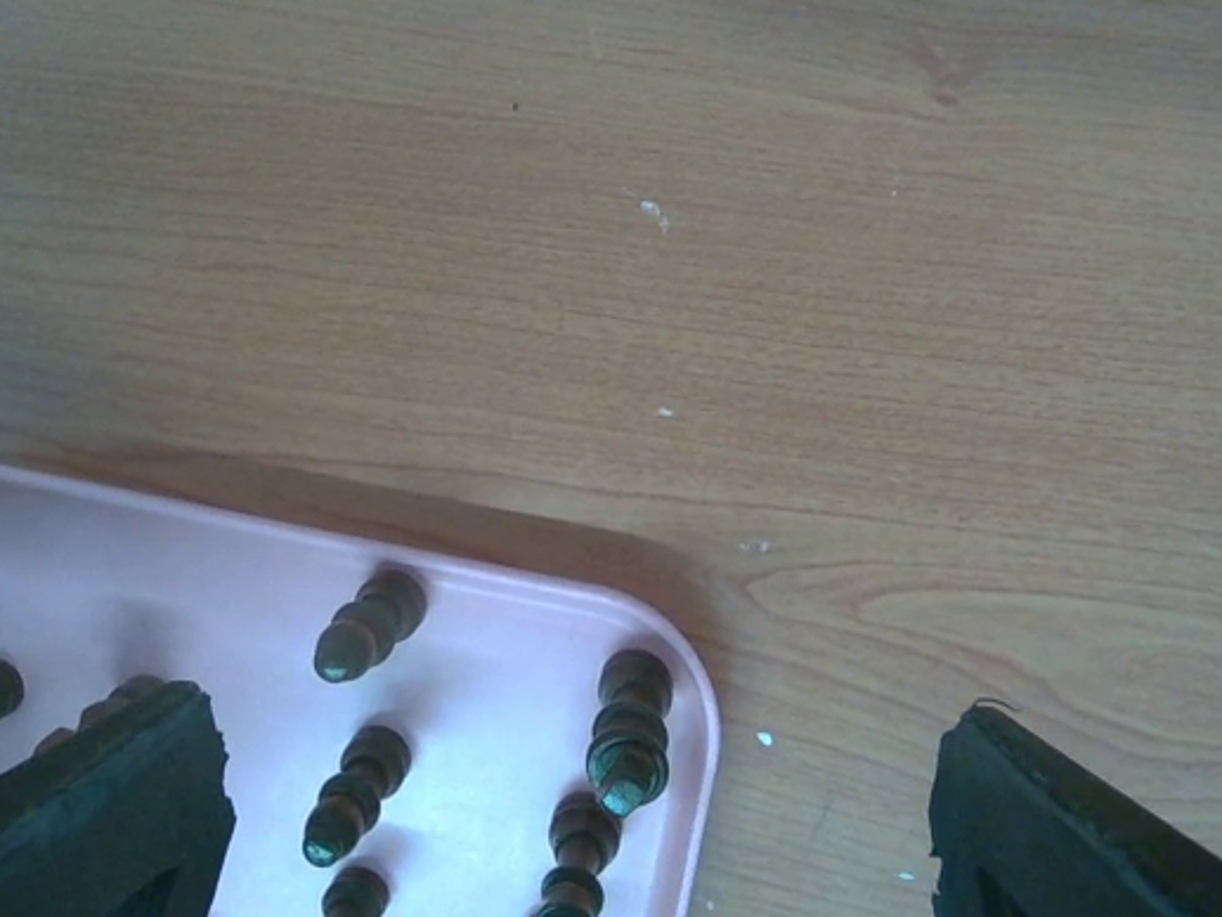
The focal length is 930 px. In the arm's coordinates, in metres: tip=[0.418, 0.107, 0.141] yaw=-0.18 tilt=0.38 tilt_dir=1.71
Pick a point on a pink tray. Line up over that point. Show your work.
Pink tray: pixel (83, 582)
Spot straight below the gripper: (656, 515)
Error right in the picture ≈ -0.149 m
Error up in the picture ≈ -0.022 m
Picture right, in the arm's axes = (cos(yaw), sin(yaw)) = (cos(-0.18), sin(-0.18)) = (0.984, -0.179)
Picture up, in the arm's axes = (-sin(yaw), cos(yaw)) = (0.179, 0.984)
Move = error right × picture right + error up × picture up = -0.149 × (0.984, -0.179) + (-0.022) × (0.179, 0.984) = (-0.151, 0.005) m
New position = tip + move = (0.418, 0.107) + (-0.151, 0.005) = (0.267, 0.112) m
Length of the move = √((-0.151)² + 0.005²) = 0.151 m
Lined up before the move (within 0.02 m)? 0.151 ≥ 0.02, so no
